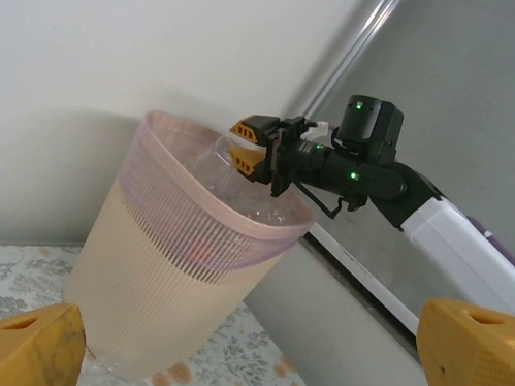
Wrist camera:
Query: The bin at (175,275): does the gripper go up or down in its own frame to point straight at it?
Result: down
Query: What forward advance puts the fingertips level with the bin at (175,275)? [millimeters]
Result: approximately 306 mm
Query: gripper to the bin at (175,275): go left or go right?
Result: left
